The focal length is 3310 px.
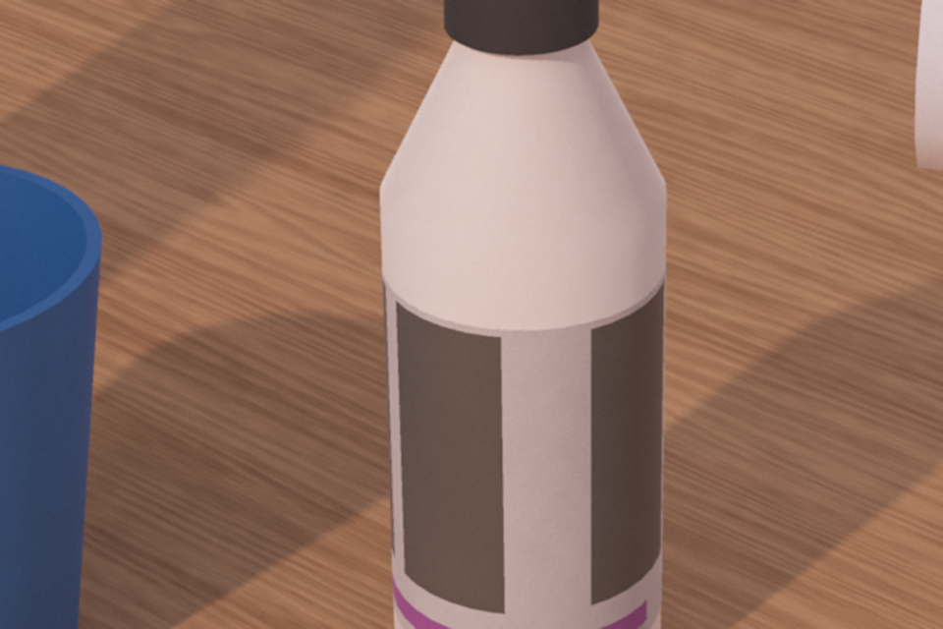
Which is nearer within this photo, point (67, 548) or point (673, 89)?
point (67, 548)

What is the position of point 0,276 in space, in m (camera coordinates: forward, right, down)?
(0.703, -0.100, -0.008)

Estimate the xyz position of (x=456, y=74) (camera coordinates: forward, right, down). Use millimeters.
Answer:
(636, -3, -46)

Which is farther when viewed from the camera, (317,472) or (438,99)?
(317,472)

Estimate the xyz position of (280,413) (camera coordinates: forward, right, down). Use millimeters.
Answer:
(801, -46, 24)

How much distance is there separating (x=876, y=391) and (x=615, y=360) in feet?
0.56

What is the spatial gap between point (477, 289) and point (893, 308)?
0.756 feet

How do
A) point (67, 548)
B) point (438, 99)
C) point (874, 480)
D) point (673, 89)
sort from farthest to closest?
point (673, 89), point (874, 480), point (67, 548), point (438, 99)

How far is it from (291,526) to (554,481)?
0.383 ft

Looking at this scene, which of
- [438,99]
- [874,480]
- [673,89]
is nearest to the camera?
[438,99]

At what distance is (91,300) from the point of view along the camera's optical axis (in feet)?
2.17

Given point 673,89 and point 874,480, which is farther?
point 673,89

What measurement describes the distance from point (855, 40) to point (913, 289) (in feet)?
0.50

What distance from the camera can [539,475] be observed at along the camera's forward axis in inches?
25.79

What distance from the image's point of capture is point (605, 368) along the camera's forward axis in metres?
0.65

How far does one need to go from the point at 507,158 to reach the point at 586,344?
41mm

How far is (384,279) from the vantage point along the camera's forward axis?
659 millimetres

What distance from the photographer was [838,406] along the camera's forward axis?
0.80m

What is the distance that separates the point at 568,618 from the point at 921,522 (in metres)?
0.12

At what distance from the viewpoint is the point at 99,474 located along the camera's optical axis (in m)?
0.78

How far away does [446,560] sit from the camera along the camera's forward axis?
0.67 metres

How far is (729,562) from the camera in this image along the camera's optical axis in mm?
740

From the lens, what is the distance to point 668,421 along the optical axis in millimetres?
794
